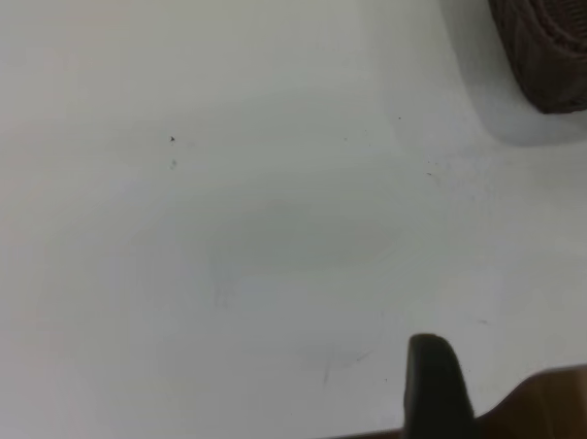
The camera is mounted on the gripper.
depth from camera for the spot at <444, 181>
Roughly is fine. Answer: 0.46 metres
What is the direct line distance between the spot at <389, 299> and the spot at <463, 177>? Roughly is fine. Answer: 0.11 metres
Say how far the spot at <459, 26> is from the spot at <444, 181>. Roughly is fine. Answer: 0.14 metres
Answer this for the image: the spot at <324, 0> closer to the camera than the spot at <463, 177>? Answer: no
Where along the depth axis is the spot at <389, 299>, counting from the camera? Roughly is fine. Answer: 0.43 metres
